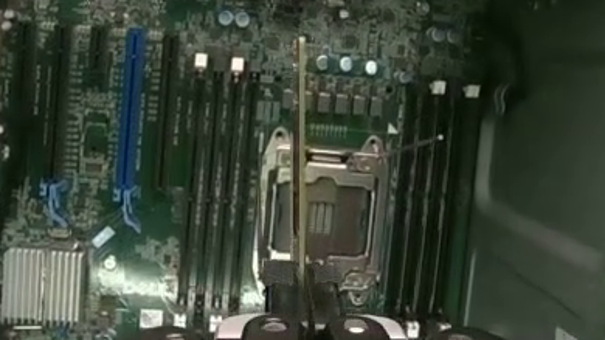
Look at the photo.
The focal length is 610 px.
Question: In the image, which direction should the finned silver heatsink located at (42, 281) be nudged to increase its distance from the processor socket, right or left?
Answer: left

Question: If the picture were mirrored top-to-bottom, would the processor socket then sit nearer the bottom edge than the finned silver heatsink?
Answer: yes

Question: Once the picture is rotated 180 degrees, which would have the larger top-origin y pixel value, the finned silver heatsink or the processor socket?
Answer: the processor socket

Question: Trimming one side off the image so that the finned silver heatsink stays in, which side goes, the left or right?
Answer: right

